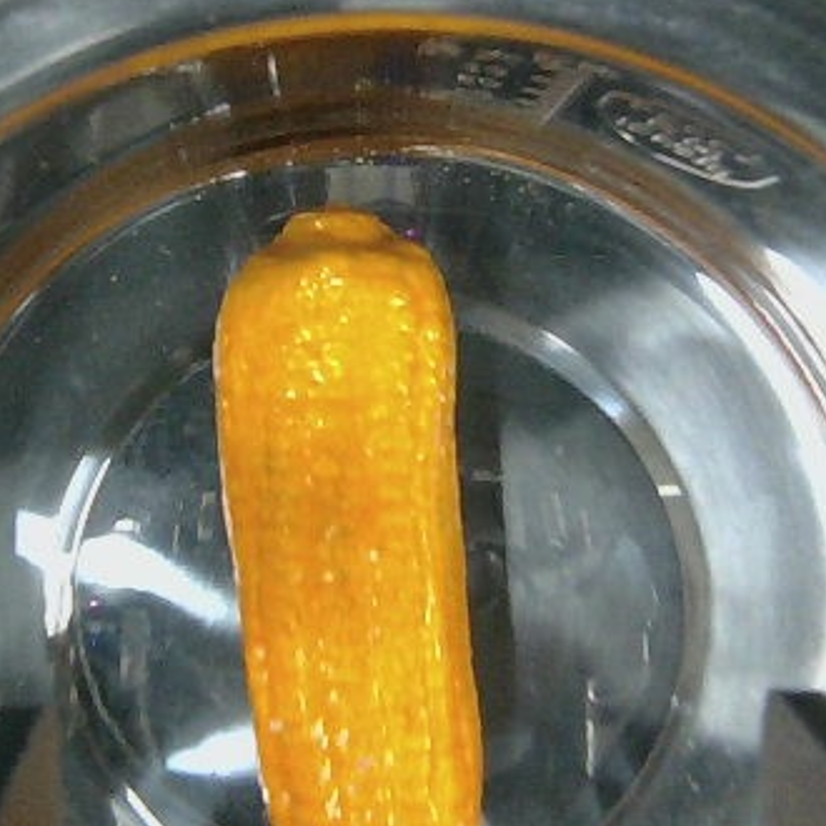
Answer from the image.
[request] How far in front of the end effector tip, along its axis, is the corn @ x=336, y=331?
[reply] Around 2.1 in to go.
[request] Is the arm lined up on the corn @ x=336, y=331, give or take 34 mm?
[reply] No
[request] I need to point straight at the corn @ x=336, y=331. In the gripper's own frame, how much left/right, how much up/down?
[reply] The gripper should go 0.3 in to the left and 2.0 in up.
